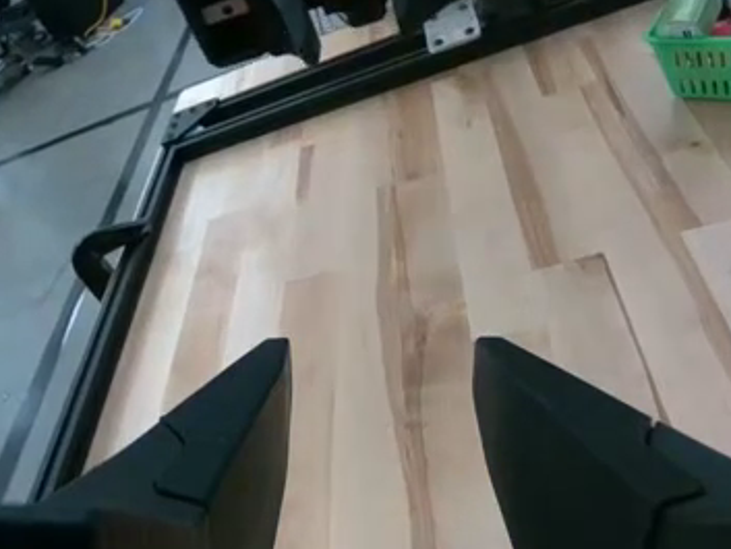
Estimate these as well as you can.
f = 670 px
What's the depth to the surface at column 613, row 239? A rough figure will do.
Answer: 42 cm
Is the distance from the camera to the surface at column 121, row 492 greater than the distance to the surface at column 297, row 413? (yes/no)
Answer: no
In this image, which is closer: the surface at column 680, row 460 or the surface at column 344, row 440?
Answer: the surface at column 680, row 460
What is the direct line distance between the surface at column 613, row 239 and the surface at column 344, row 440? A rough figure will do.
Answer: 20 cm
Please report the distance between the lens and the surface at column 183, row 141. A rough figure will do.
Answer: 70 cm
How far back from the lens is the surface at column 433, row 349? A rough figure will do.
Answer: 41 cm
